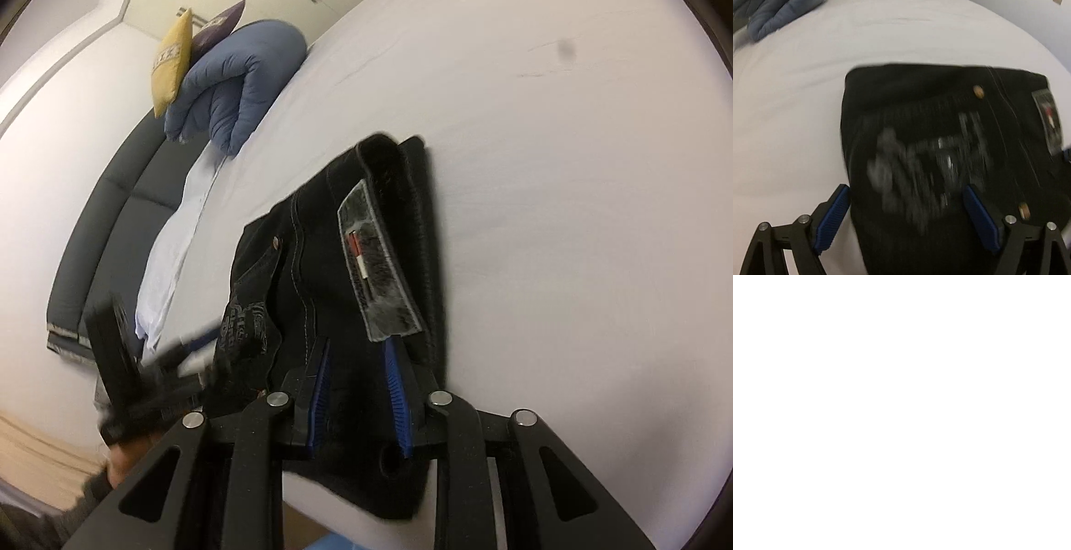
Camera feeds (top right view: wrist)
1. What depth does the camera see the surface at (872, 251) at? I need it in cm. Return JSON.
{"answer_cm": 8.9}
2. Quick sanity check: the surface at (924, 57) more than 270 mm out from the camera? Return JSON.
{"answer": false}
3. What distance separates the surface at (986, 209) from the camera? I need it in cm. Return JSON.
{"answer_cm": 7.7}
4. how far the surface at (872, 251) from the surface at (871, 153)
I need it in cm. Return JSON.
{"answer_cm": 7.3}
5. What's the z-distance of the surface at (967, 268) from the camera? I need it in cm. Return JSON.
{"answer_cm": 7.7}
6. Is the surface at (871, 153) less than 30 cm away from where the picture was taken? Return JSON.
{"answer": true}
